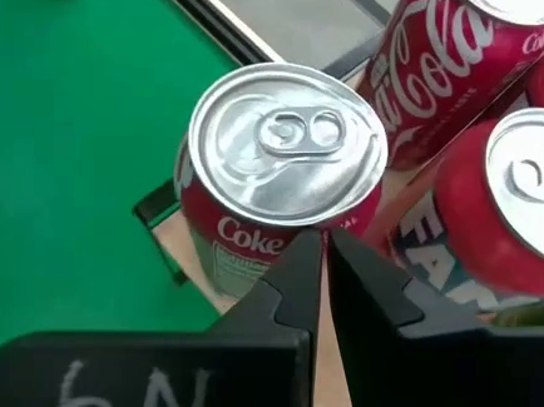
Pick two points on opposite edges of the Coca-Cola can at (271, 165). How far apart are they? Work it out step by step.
Actual size ~ 6.4 cm
Edges: (183, 211), (374, 112)
Size in the image = sqrt((374 - 183)**2 + (211 - 112)**2) = 215 px
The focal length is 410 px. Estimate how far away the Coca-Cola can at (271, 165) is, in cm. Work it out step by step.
Depth = focal length * actual size / size in the image = 410 * 6.4 / 215 = 12.2 cm
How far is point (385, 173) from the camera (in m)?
0.254
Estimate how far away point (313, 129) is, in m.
0.118
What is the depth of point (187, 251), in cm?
21.8
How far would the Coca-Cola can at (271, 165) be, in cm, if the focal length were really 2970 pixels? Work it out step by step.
Depth = focal length * actual size / size in the image = 2970 * 6.4 / 215 = 88.4 cm
